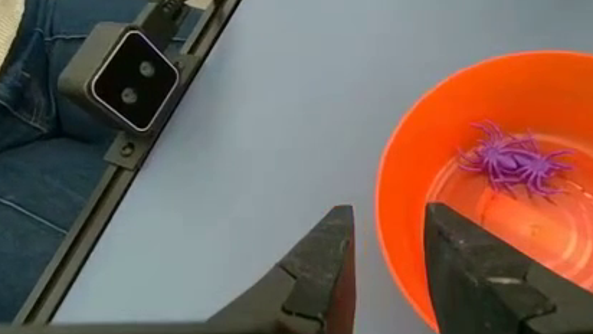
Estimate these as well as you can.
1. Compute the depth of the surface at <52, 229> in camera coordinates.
about 41.2 cm
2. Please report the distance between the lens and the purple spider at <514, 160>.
about 19.2 cm
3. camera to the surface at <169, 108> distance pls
about 27.6 cm
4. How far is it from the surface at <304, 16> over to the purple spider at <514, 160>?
about 15.6 cm
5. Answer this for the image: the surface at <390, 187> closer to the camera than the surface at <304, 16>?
yes
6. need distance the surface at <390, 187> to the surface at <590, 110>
about 8.6 cm
